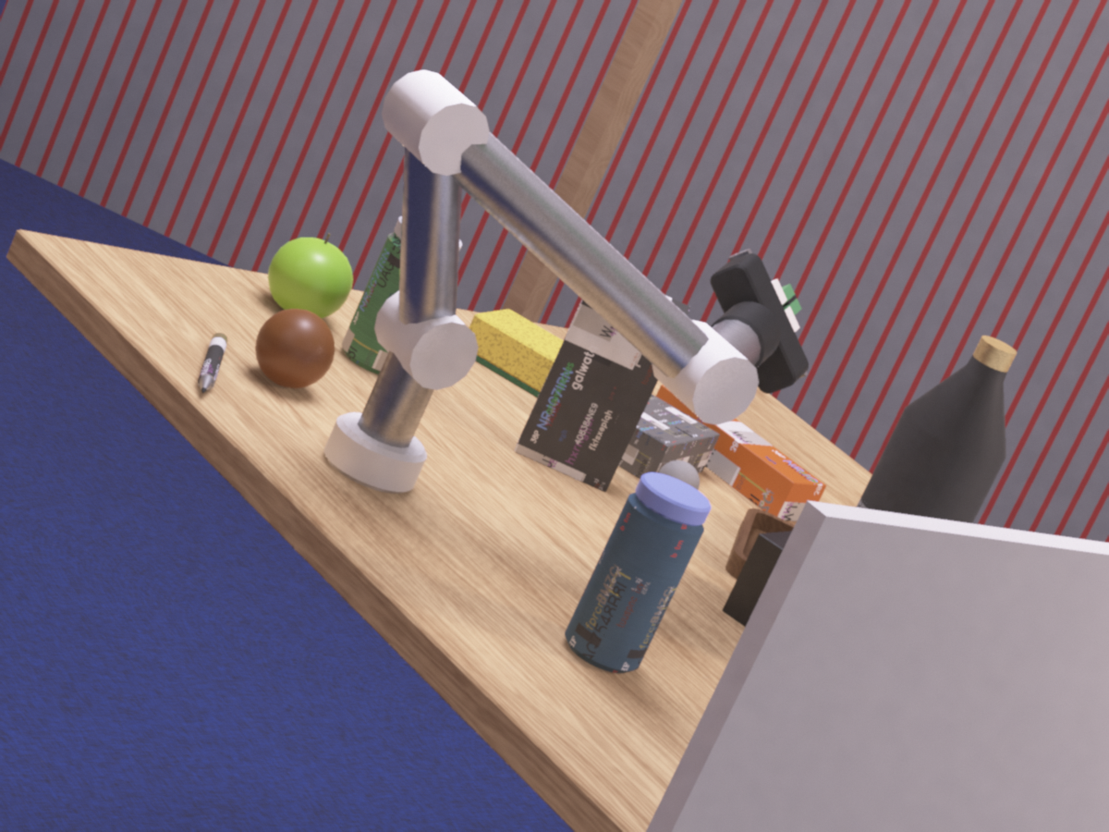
Estimate the distance from the camera to the box near x=590, y=401. (Unit: feet) I'd say 9 ft.
Can you tell how far the jar near x=638, y=573 is from the camera in feet? It's roughly 8 ft from the lens.
Find the depth of the marker near x=213, y=361. (Unit: feet) Close to 9 ft.
Report the depth value at the ball near x=295, y=348. (Unit: feet) I'd estimate 9 ft.
How far back from the lens is the spot at x=856, y=472 in feet? 10 ft from the camera.
If I drew a straight line from the jar near x=638, y=573 to the spot at x=856, y=472, how long would it be in feet? It comes to 3 ft.
